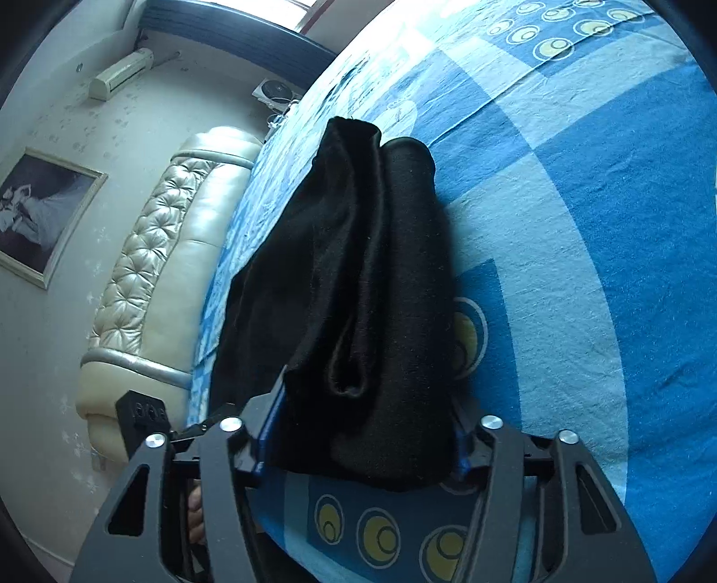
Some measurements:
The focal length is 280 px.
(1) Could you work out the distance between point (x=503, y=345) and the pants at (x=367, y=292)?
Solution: 56 mm
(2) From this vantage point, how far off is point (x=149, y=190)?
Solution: 1265 mm
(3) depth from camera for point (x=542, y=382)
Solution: 75 mm
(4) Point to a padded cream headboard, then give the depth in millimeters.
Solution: (x=170, y=251), 1049 mm
